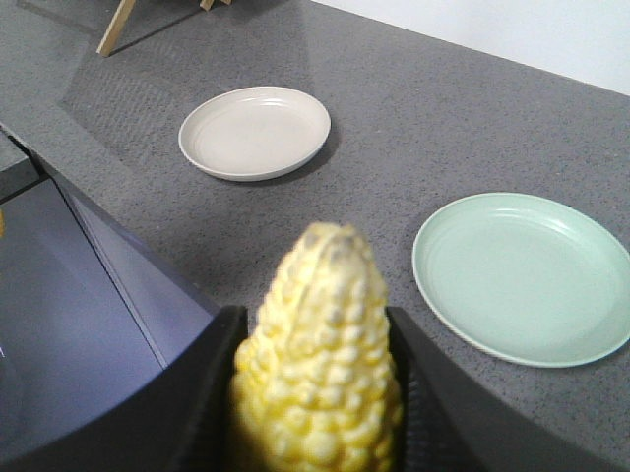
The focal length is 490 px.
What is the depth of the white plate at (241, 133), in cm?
63.9
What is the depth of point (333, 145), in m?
0.638
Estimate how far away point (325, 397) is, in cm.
8.1
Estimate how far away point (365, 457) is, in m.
0.082
